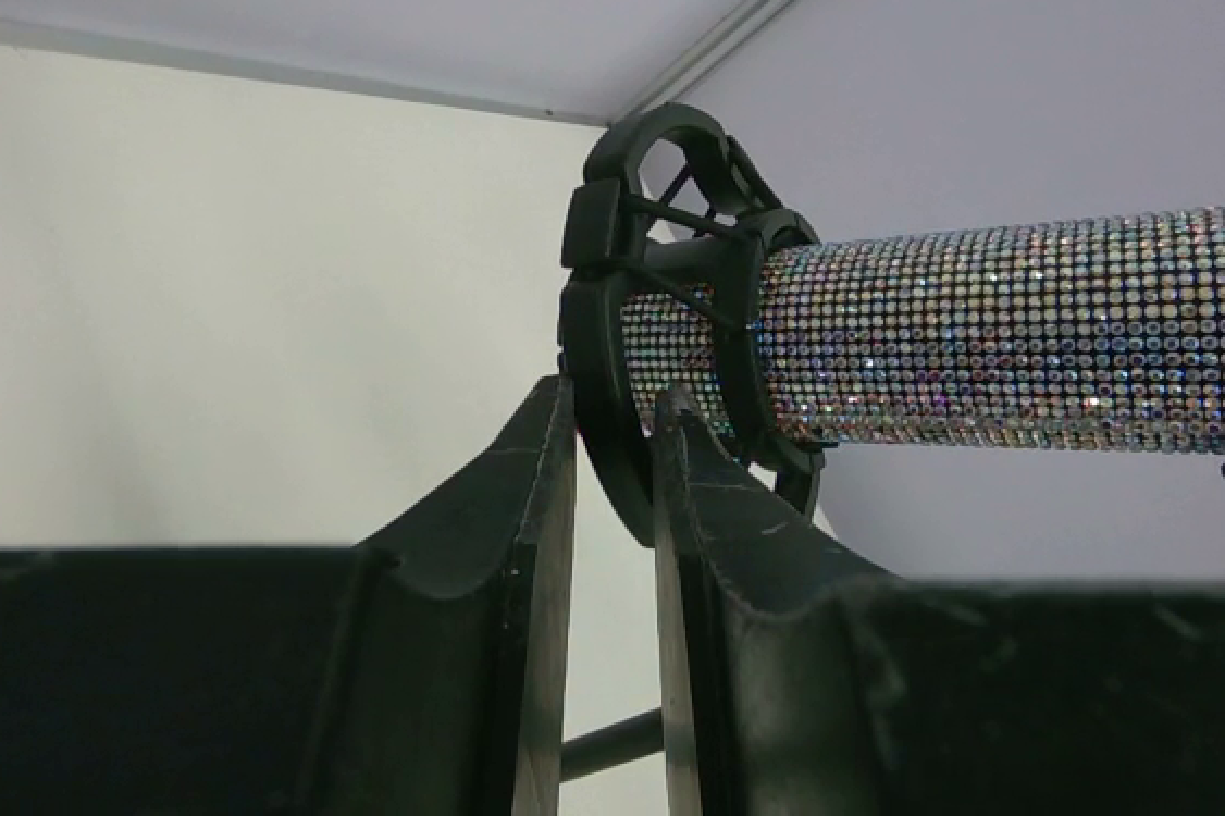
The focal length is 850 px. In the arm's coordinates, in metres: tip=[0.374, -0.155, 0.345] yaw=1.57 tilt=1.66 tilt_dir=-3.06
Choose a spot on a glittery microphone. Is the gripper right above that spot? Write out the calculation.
Glittery microphone: at (1108, 331)
Where the gripper would land: (610, 404)
Gap right in the image ≈ 0.040 m
Gap up in the image ≈ -0.007 m (measured in the arm's xy plane; from this camera angle, the point appears above the landing spot)
Image right, in the arm's axes = (cos(yaw), sin(yaw)) = (cos(1.57), sin(1.57)) = (0.001, 1.000)
Image up, in the arm's axes = (-sin(yaw), cos(yaw)) = (-1.000, 0.001)
Move = gap right * image right + gap up * image up = 0.040 * (0.001, 1.000) + (-0.007) * (-1.000, 0.001) = (0.007, 0.040) m
New position = tip + move = (0.374, -0.155) + (0.007, 0.040) = (0.381, -0.115) m
Distance to move = sqrt(0.007^2 + 0.040^2) = 0.041 m
Lined up (within 0.02 m)? 0.041 >= 0.02, so no
